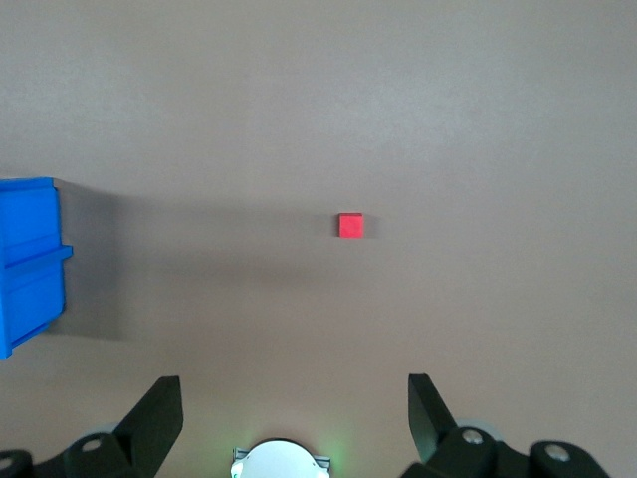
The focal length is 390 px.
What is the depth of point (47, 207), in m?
0.618
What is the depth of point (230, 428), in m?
0.732
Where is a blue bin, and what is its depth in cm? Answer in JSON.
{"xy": [34, 253], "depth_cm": 59.4}
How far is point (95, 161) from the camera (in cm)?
62.9
